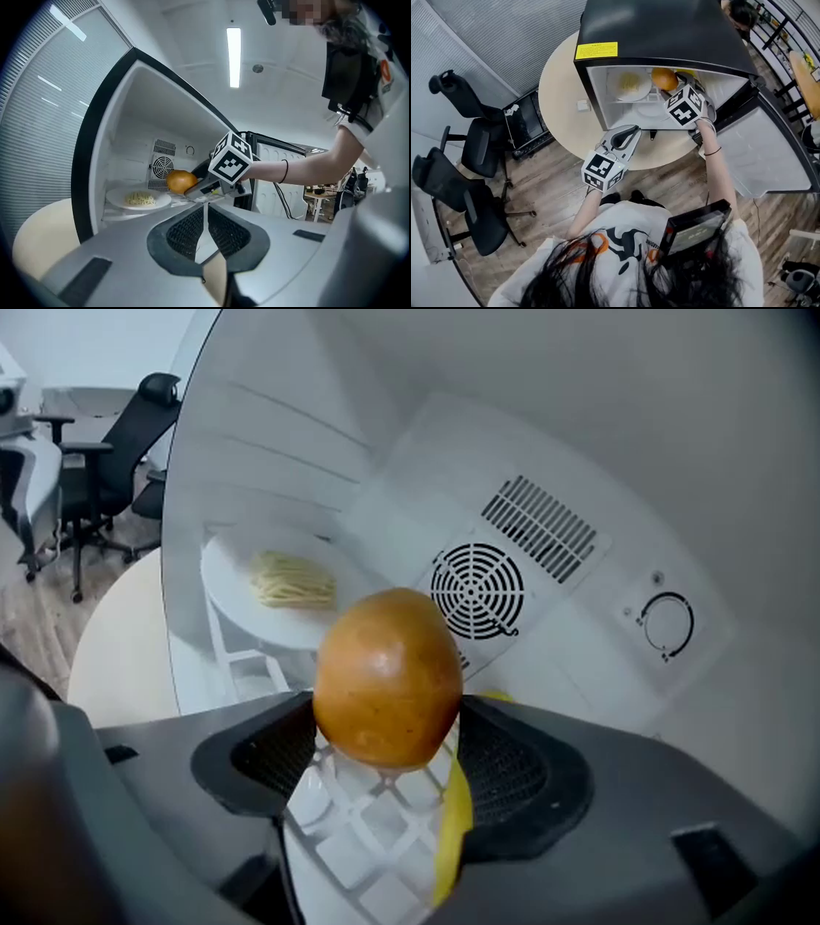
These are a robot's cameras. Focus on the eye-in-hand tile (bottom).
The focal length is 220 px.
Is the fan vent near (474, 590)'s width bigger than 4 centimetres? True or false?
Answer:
true
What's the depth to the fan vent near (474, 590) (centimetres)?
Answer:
17.1 centimetres
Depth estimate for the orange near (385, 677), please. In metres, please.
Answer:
0.073 metres
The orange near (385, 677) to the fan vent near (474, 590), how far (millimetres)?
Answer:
125 millimetres
